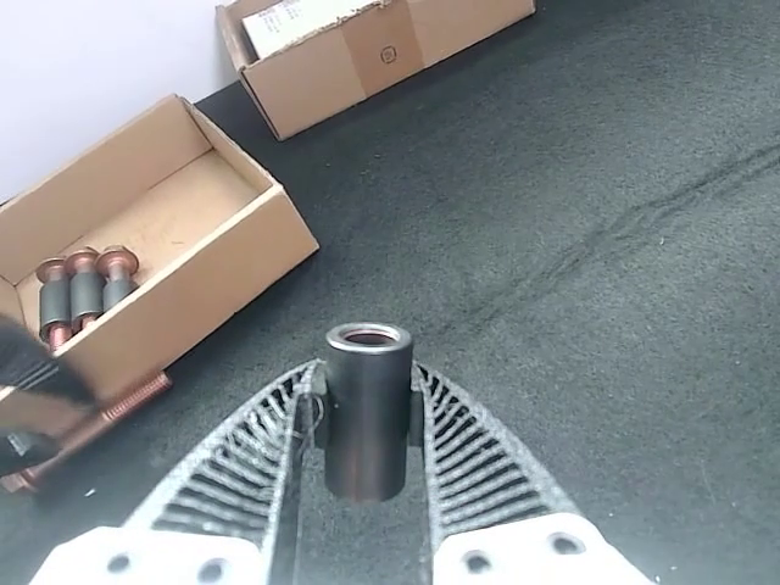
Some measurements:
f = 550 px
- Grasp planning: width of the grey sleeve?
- 1.9 centimetres
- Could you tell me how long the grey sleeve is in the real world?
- 4.0 centimetres
